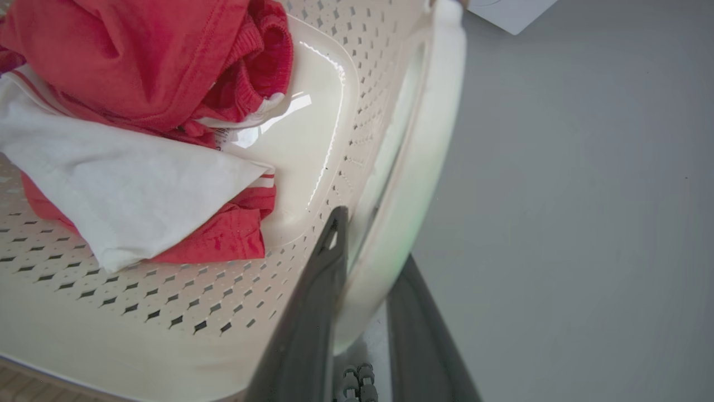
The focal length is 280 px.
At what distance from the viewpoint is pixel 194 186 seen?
0.180 meters

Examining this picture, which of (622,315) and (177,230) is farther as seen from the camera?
(622,315)

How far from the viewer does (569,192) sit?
0.448m

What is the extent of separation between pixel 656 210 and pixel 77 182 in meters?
0.757

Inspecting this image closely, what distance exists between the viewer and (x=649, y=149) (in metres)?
0.453

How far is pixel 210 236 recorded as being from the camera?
191 millimetres

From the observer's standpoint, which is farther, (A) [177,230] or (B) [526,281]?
(B) [526,281]

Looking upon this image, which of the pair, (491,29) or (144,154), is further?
(491,29)

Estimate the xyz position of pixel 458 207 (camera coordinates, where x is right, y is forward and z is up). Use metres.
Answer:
(0.164, 0.436, -0.015)

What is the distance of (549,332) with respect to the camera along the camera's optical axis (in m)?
0.441

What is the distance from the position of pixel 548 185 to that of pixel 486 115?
0.153 metres

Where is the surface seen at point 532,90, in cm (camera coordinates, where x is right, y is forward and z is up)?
(29.3, 44.6, 17.8)

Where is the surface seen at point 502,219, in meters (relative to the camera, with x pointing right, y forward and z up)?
(0.239, 0.442, -0.034)

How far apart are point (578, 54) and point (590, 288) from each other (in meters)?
0.395

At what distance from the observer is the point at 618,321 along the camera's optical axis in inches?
17.55

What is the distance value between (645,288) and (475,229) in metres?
0.328

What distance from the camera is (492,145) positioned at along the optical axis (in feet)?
1.458

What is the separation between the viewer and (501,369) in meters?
0.437

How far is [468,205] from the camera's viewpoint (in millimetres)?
438

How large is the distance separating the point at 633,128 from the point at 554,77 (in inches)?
6.67

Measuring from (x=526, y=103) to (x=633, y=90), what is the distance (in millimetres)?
203
